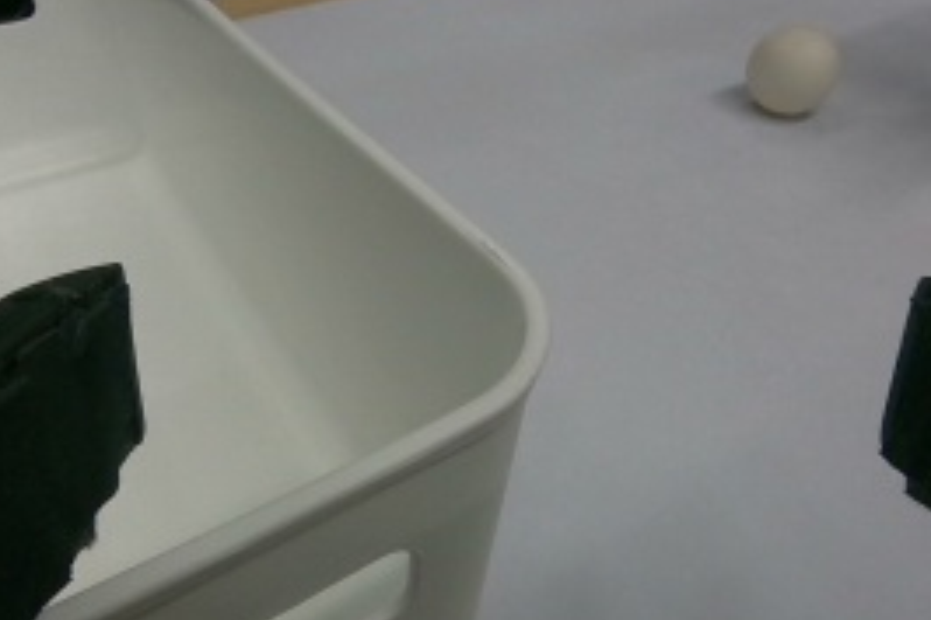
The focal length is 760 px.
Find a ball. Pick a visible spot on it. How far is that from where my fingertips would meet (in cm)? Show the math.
Where the fingertips would meet: at (506, 324), depth ≈ 11.4 cm
Ball: at (796, 71), depth ≈ 33.6 cm
Ahead = object depth − fingertip depth = 33.6 − 11.4 = 22.2 cm
Right of the fingertips ≈ 14.8 cm
Down from the fingertips ≈ -9.7 cm
Straight-line distance = √(ahead² + right² + down²) = √(22.2² + 14.8² + (-9.7)²) = 28.4 cm
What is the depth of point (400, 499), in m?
0.10
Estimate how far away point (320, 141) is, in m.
0.15
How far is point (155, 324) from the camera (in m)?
0.24
